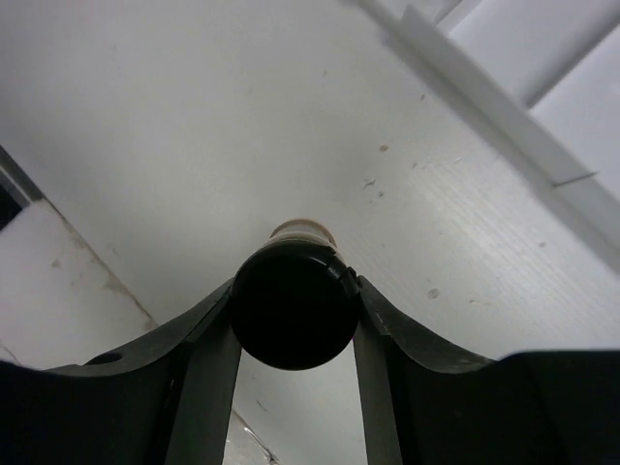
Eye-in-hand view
<question>Is distance camera to the surface at 91,319 smaller than 20 cm?</question>
<answer>no</answer>
<question>The surface at 319,161 from the surface at 332,67, distance, in cm? Round it.</question>
<answer>7</answer>
<question>How far off is the surface at 332,67 from whoever took this picture, in cm? Round it.</question>
<answer>28</answer>
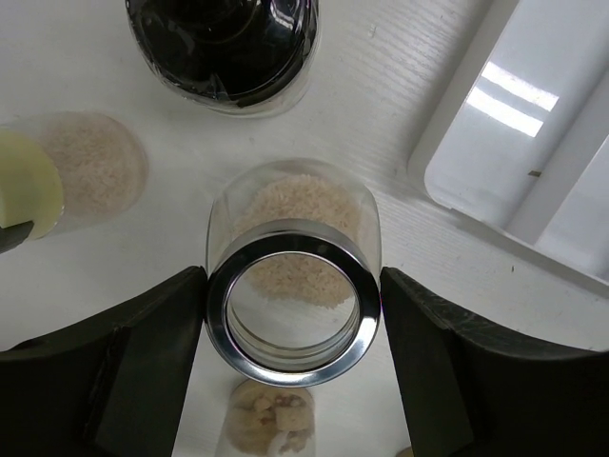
<question>Is distance camera to the surface at 138,379 smaller than 6.9 cm?</question>
<answer>no</answer>
<question>The surface at 100,188 from the surface at 138,379, distance, in cm? Round it.</question>
<answer>14</answer>
<question>How far off is the surface at 164,109 from whoever took this picture, in cm? Round it.</question>
<answer>22</answer>
